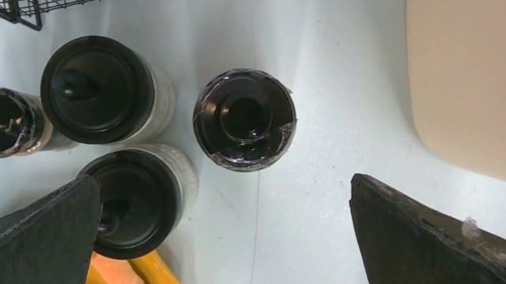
**Question:** If you packed items into a bag while scanning the picture left to right, would the bottle seen at 143,174 go in after the black-lidded jar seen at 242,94?
**Answer:** No

**Question:** Plotting raw top-origin pixel (x, y) centers on a standard y-up chart, which point sits nearer the chart's top, the black-lidded jar or the bottle seen at 143,174?
**Answer:** The bottle

**Question:** If a printer prints this photo starting from its bottom edge, which of the black-lidded jar or the bottle seen at 143,174 gets printed first?
**Answer:** The bottle

**Question:** Turning the image 90 degrees counterclockwise, in which half would the bottle seen at 143,174 land, bottom or top?
**Answer:** Bottom

